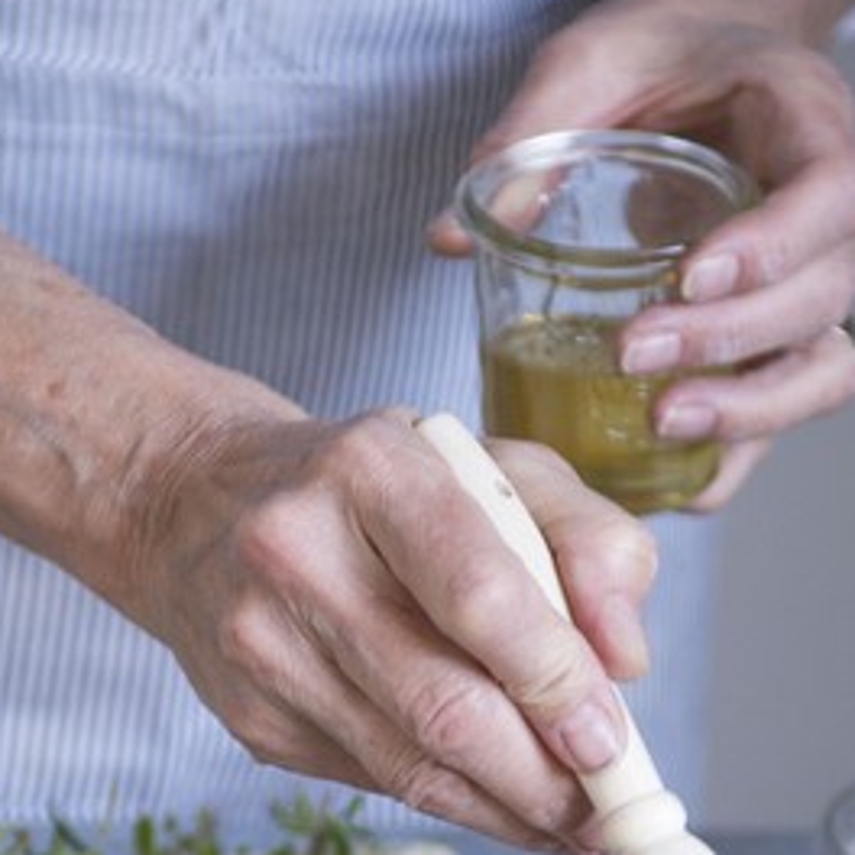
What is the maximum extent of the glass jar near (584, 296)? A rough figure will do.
0.1 m
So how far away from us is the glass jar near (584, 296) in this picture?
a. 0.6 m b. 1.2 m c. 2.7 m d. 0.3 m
b
